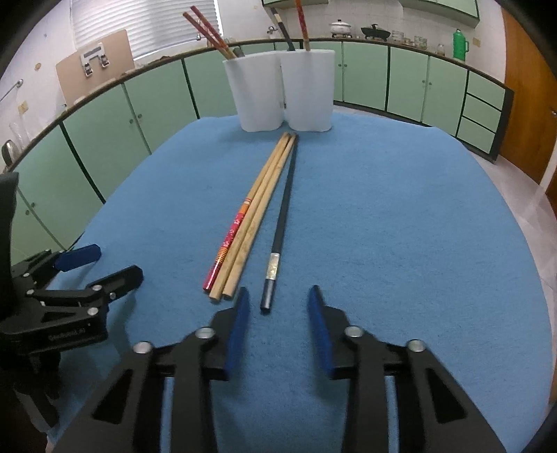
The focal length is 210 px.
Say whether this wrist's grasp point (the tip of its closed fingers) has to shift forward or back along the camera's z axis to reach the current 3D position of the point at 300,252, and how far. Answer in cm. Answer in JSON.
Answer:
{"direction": "forward", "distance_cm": 2.0}

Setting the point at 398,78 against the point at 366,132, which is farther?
the point at 398,78

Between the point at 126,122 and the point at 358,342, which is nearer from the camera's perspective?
the point at 358,342

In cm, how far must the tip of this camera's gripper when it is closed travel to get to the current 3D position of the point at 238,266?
3.5

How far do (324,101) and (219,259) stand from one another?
242 millimetres

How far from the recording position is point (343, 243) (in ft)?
0.490

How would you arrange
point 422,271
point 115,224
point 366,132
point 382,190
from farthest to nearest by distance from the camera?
point 366,132, point 115,224, point 382,190, point 422,271

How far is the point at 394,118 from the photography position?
162.4 centimetres

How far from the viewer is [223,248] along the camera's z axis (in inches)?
6.01

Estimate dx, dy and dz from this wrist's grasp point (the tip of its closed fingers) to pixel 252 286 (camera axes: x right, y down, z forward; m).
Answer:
(-0.018, -0.004, 0.007)

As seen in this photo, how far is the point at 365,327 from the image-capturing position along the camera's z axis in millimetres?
108

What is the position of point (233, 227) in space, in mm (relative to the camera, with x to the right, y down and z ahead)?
(-36, -8, 165)

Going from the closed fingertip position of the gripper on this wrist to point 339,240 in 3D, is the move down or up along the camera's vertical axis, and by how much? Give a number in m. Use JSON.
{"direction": "up", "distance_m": 0.034}

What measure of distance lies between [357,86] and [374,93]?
0.190m

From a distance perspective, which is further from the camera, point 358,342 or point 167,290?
point 167,290

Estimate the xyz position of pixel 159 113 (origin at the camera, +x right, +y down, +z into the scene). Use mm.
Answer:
(-775, -805, 1065)

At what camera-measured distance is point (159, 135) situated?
3.768 ft

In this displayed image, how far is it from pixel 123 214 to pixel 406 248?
0.983ft

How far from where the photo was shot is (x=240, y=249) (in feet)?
0.493

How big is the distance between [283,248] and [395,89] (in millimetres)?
2128

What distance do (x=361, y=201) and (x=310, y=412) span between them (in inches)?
6.43

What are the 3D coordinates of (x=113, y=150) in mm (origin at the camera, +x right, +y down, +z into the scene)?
(-1013, -531, 940)

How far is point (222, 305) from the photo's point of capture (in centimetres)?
12.9

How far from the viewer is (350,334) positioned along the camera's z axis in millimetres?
72

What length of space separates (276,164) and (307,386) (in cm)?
20.1

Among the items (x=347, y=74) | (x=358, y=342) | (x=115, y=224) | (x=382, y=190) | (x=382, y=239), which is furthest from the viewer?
(x=347, y=74)

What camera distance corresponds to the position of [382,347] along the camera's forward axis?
64 mm
